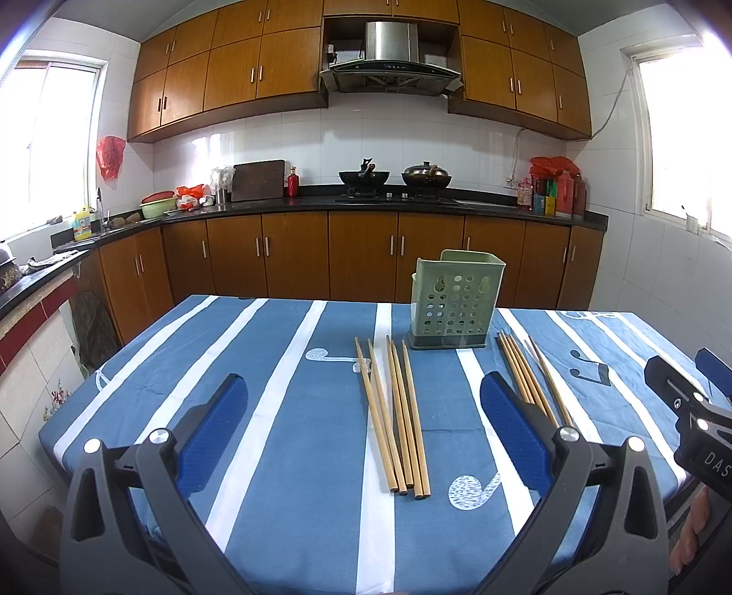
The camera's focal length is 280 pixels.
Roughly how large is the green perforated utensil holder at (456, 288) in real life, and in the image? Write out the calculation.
Actual span: about 15.5 cm
Opposite edges: (455, 347), (459, 250)
Span in the image = sqrt((459 - 455)^2 + (347 - 250)^2) = 97 px
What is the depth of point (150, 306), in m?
1.393
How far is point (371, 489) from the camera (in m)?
0.210
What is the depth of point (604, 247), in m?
1.456
